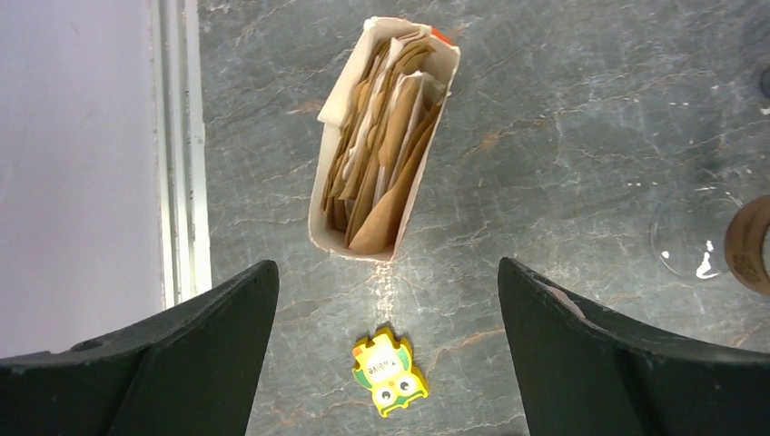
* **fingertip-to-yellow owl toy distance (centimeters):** 23.4
